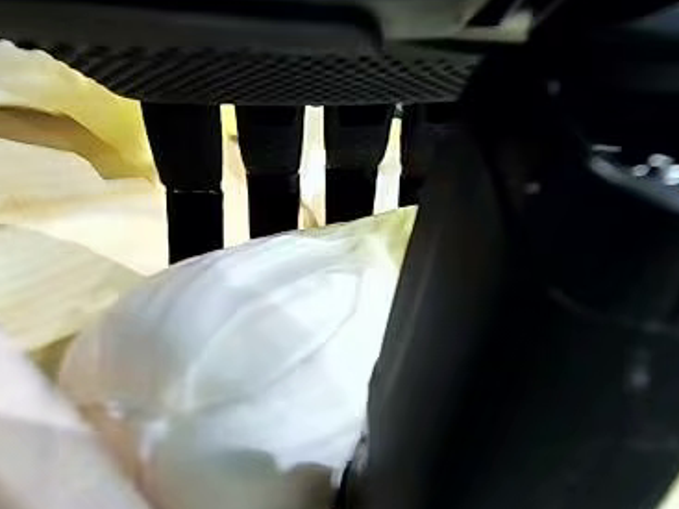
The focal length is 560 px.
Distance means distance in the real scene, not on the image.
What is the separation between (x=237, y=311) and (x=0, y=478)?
1.59 inches

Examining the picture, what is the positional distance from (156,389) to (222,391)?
12 millimetres

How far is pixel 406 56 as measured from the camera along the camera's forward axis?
0.217 ft

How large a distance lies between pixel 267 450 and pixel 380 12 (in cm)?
6.7

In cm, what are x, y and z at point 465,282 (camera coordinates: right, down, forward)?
(1.1, 0.3, 5.1)

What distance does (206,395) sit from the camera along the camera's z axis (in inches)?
3.59

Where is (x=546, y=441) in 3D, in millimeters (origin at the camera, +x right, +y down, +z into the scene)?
(19, 17, 51)

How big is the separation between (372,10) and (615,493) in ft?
0.170

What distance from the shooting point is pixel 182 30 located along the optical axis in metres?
0.061

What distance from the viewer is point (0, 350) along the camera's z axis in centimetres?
8.3

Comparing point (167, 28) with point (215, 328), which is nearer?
point (167, 28)

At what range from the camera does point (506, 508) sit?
5.6 cm

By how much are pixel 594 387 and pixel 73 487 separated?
0.072 metres

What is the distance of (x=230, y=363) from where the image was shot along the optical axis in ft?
0.303

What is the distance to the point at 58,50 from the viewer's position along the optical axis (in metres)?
0.070

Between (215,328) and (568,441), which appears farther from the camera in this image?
(215,328)

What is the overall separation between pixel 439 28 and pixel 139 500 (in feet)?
0.261

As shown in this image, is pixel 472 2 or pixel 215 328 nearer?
pixel 472 2

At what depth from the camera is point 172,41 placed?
6.4cm

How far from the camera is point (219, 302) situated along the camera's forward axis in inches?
3.76

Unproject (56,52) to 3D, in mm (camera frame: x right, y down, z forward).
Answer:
(-37, -26, 71)
